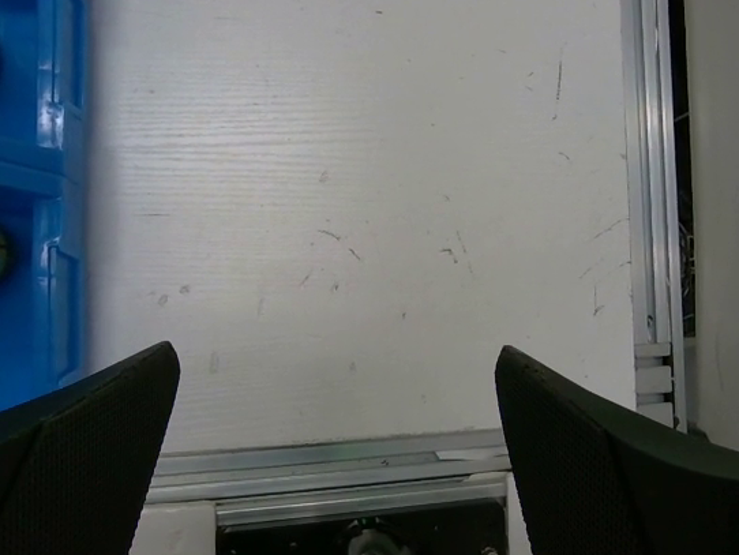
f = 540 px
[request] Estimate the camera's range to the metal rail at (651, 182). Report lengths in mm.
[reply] around 440mm
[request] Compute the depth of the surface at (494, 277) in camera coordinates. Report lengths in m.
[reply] around 0.387m
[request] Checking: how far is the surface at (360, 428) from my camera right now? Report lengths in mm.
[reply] around 364mm
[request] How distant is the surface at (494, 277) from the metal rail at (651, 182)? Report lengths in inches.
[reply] around 6.6in
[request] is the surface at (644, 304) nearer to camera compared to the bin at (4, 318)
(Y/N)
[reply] N
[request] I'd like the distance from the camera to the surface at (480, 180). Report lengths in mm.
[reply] around 389mm
